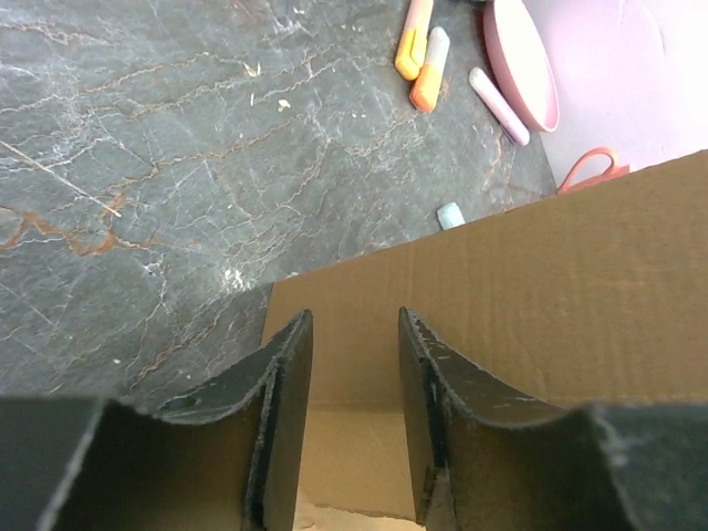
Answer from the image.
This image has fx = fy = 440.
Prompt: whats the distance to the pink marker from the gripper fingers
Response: About 411 millimeters

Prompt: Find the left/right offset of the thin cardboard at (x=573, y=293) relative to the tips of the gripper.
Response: 60 millimeters right

